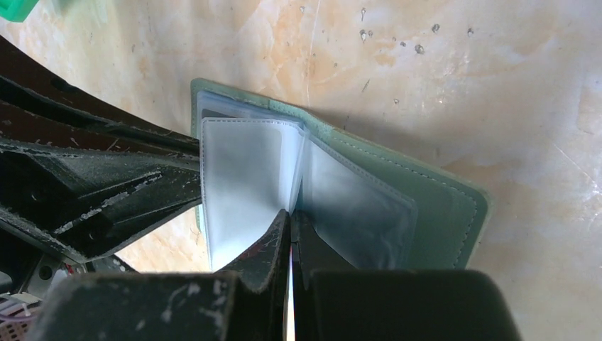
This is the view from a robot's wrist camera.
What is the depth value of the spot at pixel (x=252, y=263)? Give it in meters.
The spot at pixel (x=252, y=263) sits about 0.083 m away.
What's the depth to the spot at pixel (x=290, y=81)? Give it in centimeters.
13.5 cm, roughly.
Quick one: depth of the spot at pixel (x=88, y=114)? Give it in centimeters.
I'd say 12.1 cm.
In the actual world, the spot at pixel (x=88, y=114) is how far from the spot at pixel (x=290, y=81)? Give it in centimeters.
They're about 8.3 cm apart.
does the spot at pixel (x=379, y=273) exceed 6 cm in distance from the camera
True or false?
false
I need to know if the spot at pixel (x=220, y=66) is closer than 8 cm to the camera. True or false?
false
